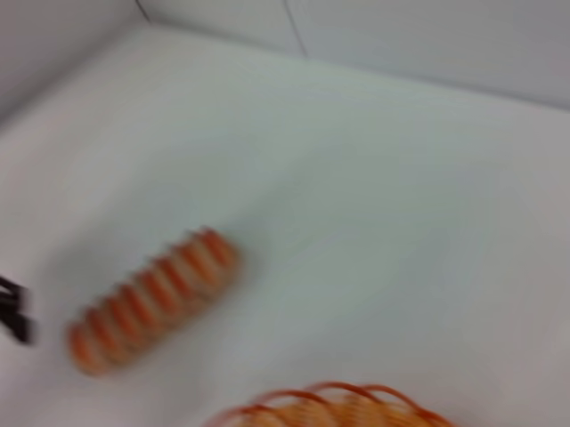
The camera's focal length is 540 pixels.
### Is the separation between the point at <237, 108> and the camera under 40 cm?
no

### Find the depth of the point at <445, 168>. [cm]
41.7 cm

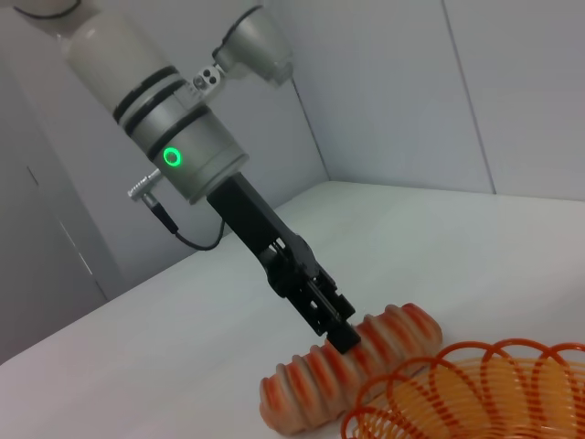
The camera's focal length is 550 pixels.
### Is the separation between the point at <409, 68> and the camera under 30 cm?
no

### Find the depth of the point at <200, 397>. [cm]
51.0 cm

